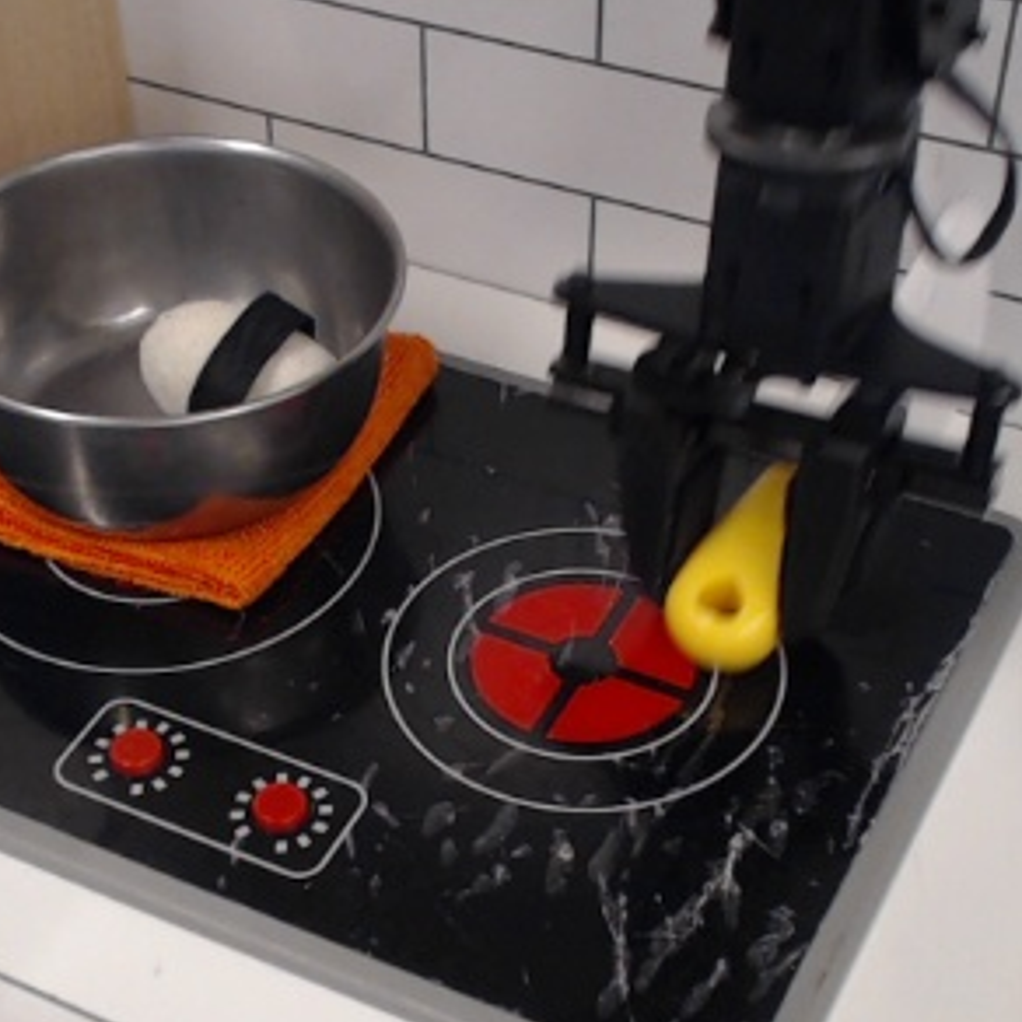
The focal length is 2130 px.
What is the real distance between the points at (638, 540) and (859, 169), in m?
0.10
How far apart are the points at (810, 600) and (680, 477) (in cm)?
3.9
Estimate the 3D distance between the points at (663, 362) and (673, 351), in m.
0.005
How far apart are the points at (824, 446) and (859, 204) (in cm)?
5.0
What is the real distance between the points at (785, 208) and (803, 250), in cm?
0.9
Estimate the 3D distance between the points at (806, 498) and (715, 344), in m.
0.04
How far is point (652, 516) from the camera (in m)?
0.47
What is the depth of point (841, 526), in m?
0.45
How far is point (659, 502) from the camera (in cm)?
46.7
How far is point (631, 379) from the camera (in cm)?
45.9
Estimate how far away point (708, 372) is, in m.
0.47
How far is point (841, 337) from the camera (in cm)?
44.1
